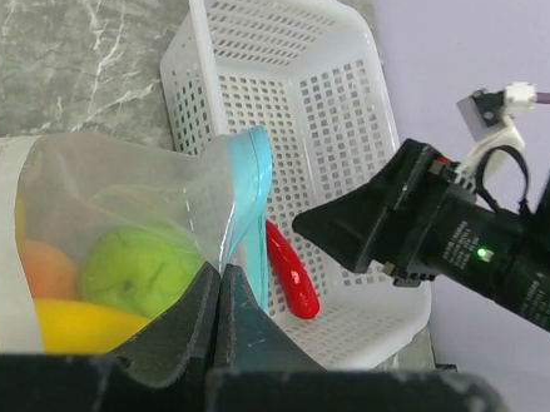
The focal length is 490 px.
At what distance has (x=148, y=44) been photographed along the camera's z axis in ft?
1.483

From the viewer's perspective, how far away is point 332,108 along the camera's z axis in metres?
0.571

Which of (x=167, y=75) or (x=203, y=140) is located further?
(x=167, y=75)

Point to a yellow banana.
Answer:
[84, 326]

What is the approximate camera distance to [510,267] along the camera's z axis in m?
0.316

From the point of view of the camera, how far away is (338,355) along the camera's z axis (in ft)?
1.412

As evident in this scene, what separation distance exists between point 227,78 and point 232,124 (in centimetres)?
5.1

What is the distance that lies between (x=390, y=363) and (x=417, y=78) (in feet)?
1.480

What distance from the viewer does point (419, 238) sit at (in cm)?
34.4

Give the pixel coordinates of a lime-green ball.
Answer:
(142,269)

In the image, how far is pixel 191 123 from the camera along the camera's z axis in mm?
414

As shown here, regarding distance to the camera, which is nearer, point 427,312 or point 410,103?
point 427,312

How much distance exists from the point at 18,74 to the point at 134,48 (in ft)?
0.378

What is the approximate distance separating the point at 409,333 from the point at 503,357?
1.101 feet

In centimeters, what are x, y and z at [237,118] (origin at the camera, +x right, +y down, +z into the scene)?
(-4.0, -9.1, 51.3)

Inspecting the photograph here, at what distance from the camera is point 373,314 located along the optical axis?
520 millimetres

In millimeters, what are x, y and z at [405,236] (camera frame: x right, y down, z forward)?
(93, 22, 359)

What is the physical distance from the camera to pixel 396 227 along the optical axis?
35.9 centimetres

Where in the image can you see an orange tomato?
(40, 269)
